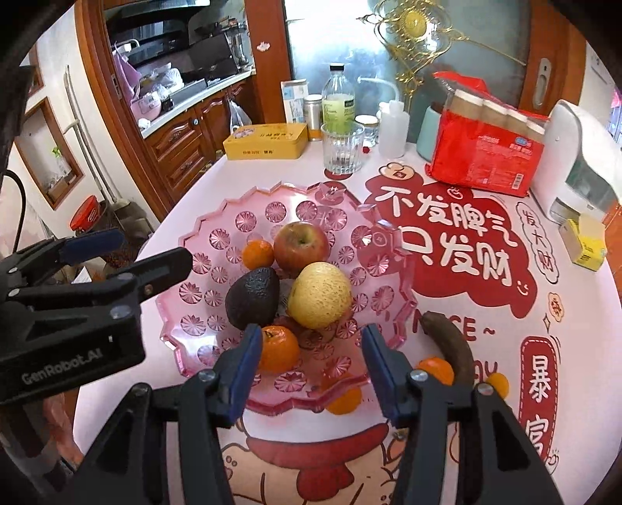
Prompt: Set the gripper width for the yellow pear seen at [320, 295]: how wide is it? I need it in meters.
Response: 0.058m

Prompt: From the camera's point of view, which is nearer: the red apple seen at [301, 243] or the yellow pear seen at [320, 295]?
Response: the yellow pear

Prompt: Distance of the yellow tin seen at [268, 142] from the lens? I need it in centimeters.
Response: 45.5cm

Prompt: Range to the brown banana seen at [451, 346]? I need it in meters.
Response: 0.215m

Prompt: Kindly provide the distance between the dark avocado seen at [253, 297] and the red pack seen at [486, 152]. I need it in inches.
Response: 18.6in

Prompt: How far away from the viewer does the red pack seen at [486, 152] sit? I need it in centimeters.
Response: 32.1cm

